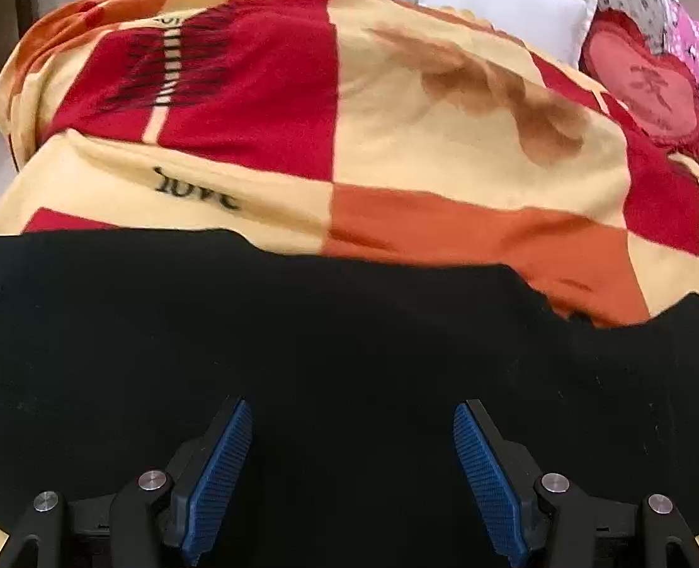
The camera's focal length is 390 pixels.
From where this photo was taken, how far away is the spot at pixel (495,215)?
Answer:
About 237 mm
Find the distance between the spot at pixel (508,380) and the camera.
Answer:
About 146 mm
Give the pixel coordinates of the white pillow.
Answer:
(501,2)
